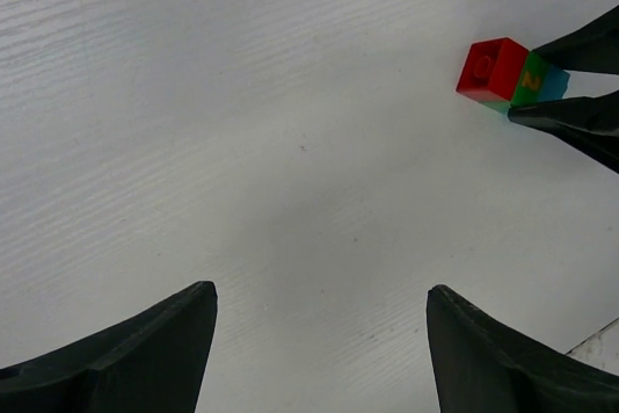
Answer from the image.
Prompt: Ignoring the half of the frame that the green brick at 533,72 is missing from, which half remains to look at, right or left?
Response: right

Prompt: Is a small leftward camera yaw a good way to centre the small red square plastic brick at 495,60?
Response: no

Prompt: If the camera had to face the small red square plastic brick at 495,60 squarely, which way would it rotate, left or right?
Response: right

